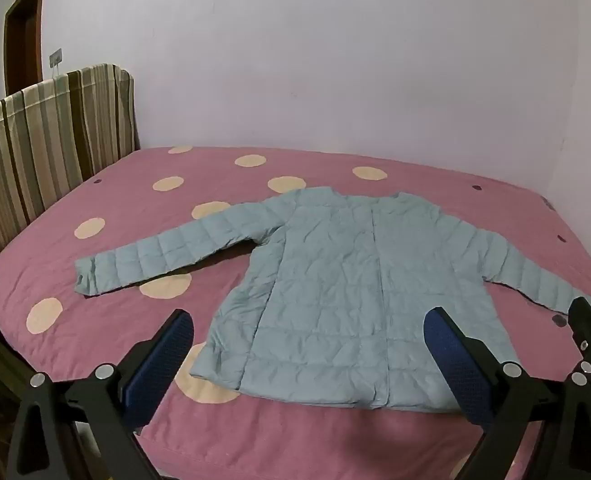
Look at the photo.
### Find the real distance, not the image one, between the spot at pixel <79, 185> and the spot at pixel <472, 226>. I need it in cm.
Roughly 139.8 centimetres in a straight line.

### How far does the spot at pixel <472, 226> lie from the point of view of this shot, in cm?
The spot at pixel <472, 226> sits about 61.8 centimetres away.

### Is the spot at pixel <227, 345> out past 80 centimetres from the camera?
No

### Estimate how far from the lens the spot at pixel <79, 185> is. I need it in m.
Close to 0.898 metres.

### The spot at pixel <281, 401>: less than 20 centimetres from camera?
No

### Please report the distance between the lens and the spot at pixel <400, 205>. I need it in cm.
Around 68.8 centimetres.

